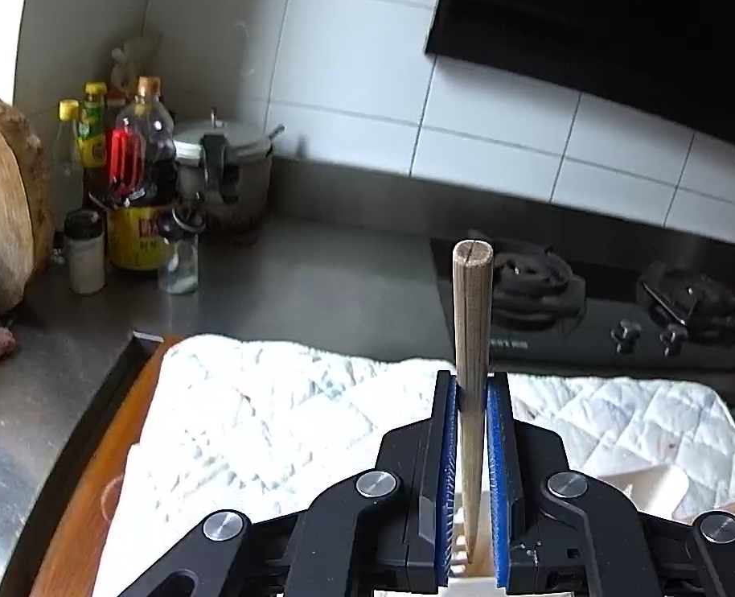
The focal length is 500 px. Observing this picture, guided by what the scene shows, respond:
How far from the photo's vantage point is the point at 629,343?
2.543 feet

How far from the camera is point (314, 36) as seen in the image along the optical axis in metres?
0.928

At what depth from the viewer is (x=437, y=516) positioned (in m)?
0.076

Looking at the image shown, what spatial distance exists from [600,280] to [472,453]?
1035mm

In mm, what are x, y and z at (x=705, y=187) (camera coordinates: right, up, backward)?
(866, 282, -1045)

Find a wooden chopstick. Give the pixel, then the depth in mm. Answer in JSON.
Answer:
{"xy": [470, 321], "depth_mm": 105}

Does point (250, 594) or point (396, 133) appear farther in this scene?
point (396, 133)

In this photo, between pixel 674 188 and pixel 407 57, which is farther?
pixel 674 188

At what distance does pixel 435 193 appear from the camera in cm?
106.1

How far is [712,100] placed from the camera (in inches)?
34.09

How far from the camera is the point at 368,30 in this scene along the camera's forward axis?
3.017ft

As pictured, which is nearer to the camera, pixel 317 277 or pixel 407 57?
pixel 317 277

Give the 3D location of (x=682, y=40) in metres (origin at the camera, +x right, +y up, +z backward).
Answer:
(0.656, 0.560, -0.803)

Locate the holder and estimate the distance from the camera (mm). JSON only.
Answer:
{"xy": [654, 486], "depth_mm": 295}

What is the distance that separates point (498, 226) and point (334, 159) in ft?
1.306

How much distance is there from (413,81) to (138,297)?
0.687 meters

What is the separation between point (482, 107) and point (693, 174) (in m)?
0.587

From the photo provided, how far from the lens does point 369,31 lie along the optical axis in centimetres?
92.1

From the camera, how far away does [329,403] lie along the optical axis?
0.535 metres
